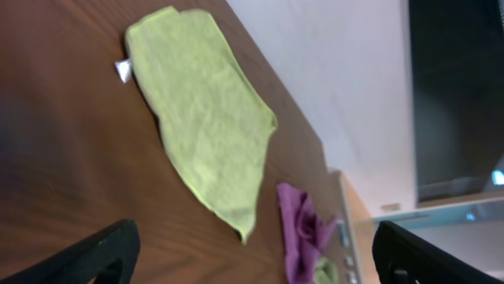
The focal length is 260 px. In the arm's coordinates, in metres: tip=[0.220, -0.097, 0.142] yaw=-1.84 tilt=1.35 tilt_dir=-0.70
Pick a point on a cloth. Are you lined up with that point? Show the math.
Cloth: at (217, 121)
Going straight down, the gripper lands at: (26, 267)
Gap right in the picture ≈ 0.153 m
Gap up in the picture ≈ 0.233 m
Picture right, in the arm's axes = (cos(yaw), sin(yaw)) = (cos(-1.84), sin(-1.84)) = (-0.266, -0.964)
Picture up, in the arm's axes = (-sin(yaw), cos(yaw)) = (0.964, -0.266)
Move = gap right × picture right + gap up × picture up = 0.153 × (-0.266, -0.964) + 0.233 × (0.964, -0.266) = (0.184, -0.209) m
New position = tip + move = (0.220, -0.097) + (0.184, -0.209) = (0.404, -0.306) m
Length of the move = √(0.184² + (-0.209)²) = 0.278 m
Lined up (within 0.02 m)? 0.278 ≥ 0.02, so no
